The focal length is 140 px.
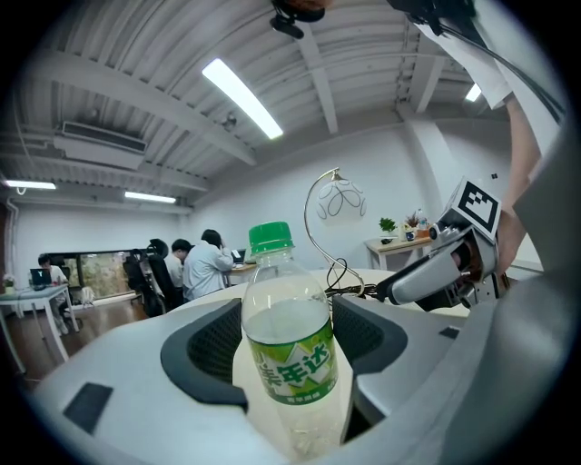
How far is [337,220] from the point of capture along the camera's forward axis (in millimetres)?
321

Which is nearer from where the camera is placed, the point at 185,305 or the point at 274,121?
the point at 185,305

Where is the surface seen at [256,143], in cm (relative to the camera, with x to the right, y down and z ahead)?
(-63.6, -179.6, 248.7)

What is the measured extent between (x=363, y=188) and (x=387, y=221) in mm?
752

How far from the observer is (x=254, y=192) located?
2.886 m

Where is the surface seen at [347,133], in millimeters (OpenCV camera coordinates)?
(1060, -1729, 2033)

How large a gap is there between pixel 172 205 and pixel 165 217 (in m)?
0.561

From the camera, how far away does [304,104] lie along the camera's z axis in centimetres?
172.4

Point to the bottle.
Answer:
(286, 318)

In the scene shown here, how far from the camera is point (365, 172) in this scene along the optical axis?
2046 millimetres

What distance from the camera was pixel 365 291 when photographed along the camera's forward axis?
1.192 ft

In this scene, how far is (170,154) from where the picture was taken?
1996 mm

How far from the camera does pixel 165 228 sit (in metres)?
3.464

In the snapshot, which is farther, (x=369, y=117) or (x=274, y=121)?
(x=369, y=117)

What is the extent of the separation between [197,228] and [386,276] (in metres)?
4.541

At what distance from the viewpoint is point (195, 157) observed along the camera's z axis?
238.1cm

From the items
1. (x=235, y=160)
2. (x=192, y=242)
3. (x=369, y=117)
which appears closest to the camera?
(x=369, y=117)

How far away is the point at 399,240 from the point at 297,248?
1677mm
